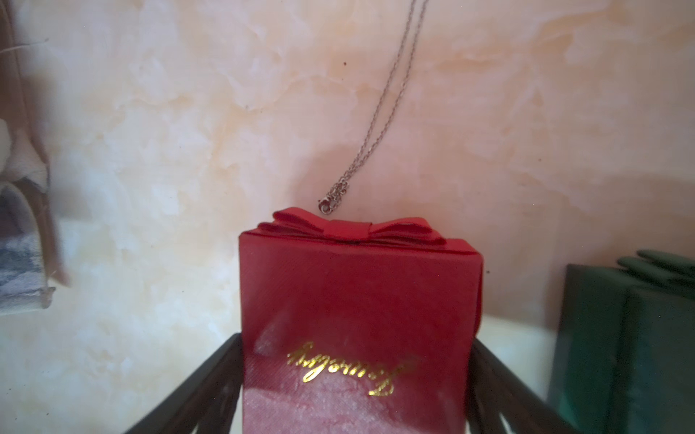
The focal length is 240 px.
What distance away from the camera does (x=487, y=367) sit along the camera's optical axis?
0.079 meters

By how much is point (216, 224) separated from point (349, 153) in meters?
0.084

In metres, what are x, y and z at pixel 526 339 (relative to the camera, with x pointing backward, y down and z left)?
(-0.109, 0.054, -0.080)

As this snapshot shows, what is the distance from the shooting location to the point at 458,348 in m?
0.073

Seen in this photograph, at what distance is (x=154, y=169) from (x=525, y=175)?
19.2 centimetres

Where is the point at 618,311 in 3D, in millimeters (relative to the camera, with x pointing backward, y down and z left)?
(-78, 30, -86)

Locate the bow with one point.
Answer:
[351, 227]

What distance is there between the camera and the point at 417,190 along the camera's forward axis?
113 millimetres

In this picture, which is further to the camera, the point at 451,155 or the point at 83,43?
the point at 83,43

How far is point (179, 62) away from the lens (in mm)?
131

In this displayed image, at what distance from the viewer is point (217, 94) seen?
12.8 centimetres

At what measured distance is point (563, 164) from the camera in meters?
0.100

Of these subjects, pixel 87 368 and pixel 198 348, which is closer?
pixel 198 348

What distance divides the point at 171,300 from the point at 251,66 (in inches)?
5.29

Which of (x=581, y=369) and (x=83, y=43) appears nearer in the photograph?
(x=581, y=369)

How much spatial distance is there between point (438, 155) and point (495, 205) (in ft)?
0.106

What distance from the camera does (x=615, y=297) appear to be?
7.9 centimetres

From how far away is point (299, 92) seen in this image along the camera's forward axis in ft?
0.391
